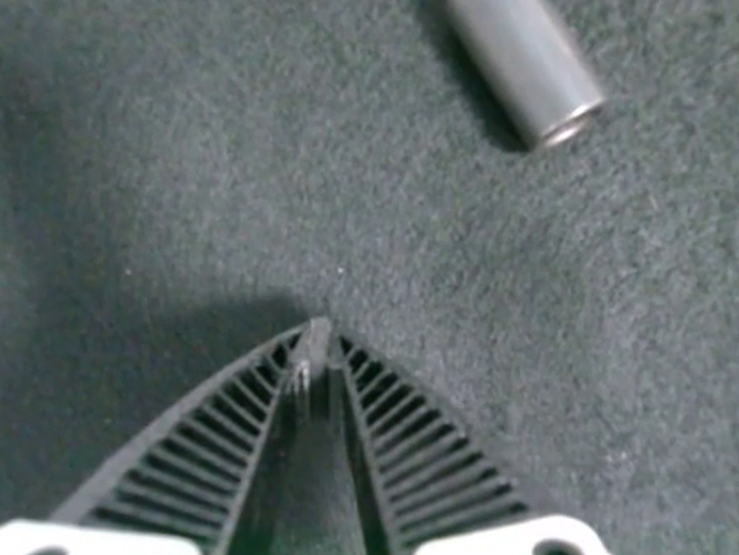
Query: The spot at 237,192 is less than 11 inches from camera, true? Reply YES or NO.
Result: YES
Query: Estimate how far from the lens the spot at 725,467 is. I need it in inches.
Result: ~5.1 inches
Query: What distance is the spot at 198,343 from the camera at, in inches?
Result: ~5.6 inches
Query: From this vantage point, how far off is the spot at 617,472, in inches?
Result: ~5.2 inches
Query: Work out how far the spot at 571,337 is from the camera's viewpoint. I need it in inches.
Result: ~5.2 inches
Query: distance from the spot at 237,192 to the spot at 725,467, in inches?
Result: ~4.4 inches
